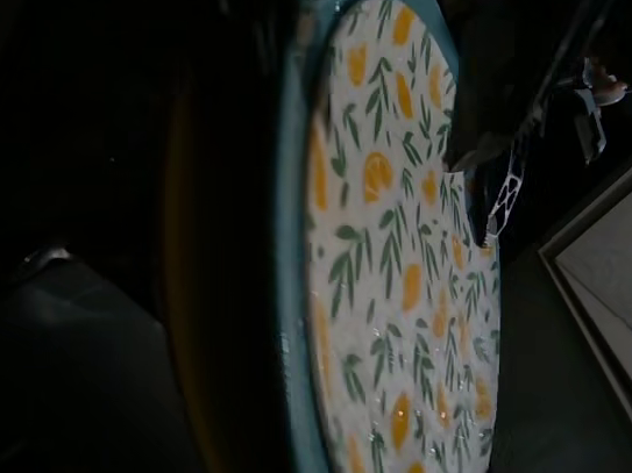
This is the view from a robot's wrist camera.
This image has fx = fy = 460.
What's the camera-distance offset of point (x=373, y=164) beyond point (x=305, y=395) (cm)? Around 3.5 cm
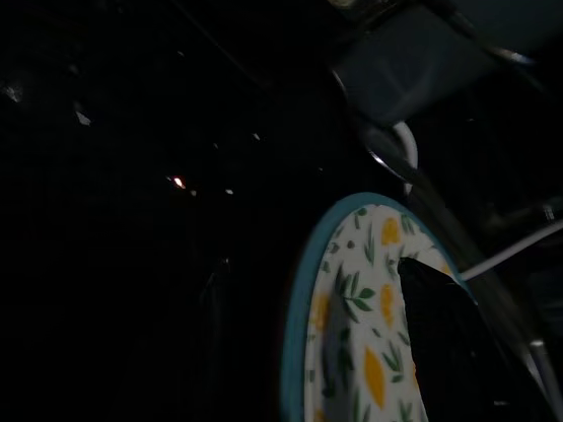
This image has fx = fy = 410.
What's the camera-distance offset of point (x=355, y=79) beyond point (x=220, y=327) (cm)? Around 17.5 cm
